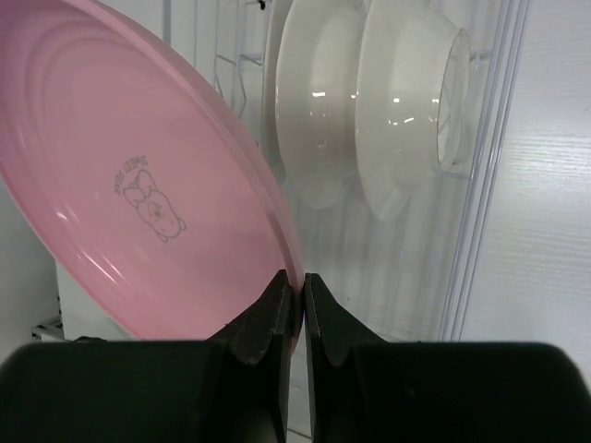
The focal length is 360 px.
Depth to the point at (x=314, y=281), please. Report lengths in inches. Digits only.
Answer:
5.0
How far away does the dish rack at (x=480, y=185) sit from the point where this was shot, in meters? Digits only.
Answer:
0.349
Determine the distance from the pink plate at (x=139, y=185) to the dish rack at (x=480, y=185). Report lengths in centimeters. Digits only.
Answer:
30.6
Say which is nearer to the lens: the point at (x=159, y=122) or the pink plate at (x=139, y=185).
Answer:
point at (x=159, y=122)
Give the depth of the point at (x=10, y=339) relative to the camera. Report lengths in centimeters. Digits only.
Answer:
74.7
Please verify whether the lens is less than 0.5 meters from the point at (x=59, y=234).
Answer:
Yep.
